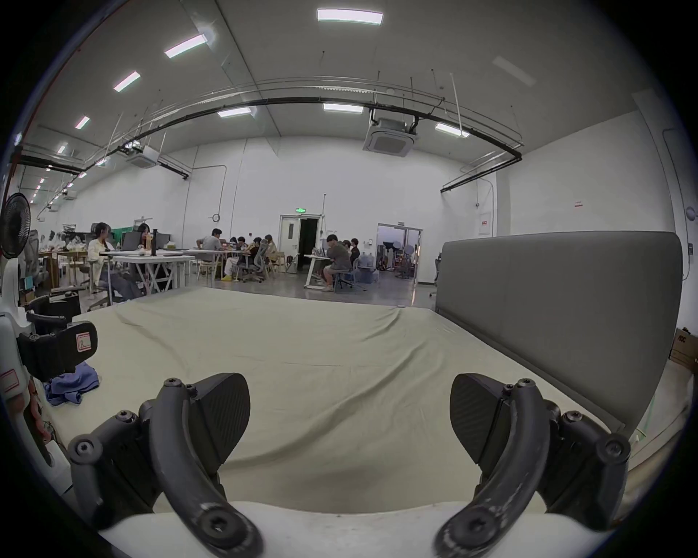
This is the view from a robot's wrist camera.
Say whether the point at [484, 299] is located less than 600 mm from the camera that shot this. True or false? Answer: false
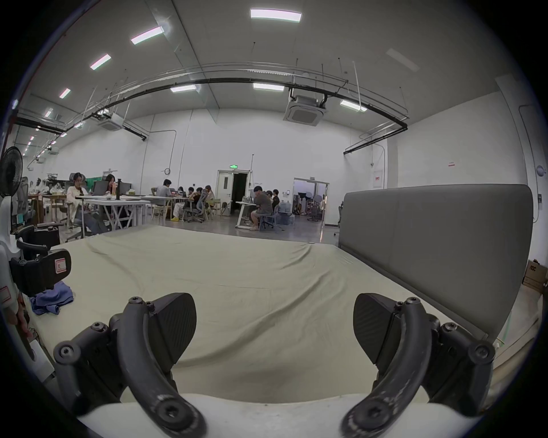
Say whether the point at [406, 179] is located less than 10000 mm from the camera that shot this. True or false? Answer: true
